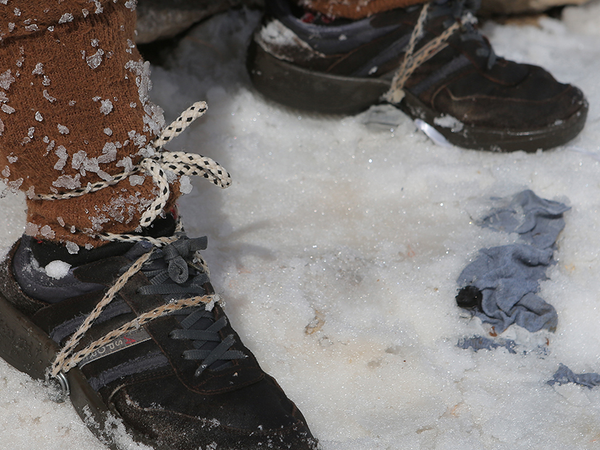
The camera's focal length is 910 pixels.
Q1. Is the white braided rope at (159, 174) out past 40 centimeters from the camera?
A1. yes

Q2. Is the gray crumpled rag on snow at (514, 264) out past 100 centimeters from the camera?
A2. no

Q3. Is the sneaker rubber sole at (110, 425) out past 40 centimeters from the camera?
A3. yes

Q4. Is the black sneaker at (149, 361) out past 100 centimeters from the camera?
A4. no

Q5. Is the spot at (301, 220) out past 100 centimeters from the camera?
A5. no

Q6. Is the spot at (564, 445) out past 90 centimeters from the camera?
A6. no

